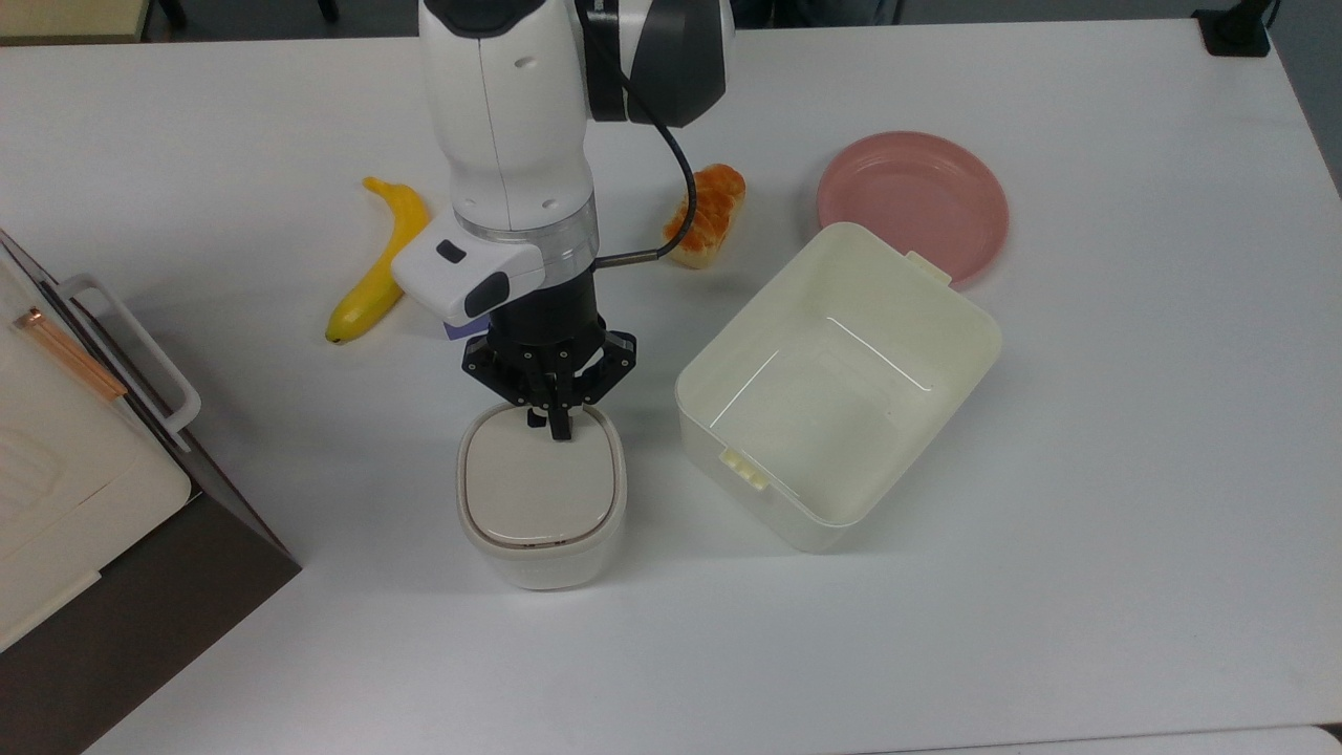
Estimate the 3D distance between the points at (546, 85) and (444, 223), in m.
0.125
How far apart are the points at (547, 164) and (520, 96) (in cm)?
4.5
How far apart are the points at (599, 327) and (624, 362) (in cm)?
3.1
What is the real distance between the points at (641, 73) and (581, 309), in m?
0.156
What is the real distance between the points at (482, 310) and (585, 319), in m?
0.090
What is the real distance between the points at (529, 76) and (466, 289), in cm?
13.0
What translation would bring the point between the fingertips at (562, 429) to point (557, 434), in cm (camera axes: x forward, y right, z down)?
-1.2, -0.3, 0.3
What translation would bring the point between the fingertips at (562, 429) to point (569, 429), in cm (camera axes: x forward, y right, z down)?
-1.4, 0.7, -0.1
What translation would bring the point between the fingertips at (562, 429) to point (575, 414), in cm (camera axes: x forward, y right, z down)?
-2.4, 1.2, -1.3
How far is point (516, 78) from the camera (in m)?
0.482
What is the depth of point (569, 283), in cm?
60.5
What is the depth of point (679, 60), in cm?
55.4
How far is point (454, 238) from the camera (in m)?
0.565
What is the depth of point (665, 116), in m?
0.598
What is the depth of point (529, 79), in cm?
48.5
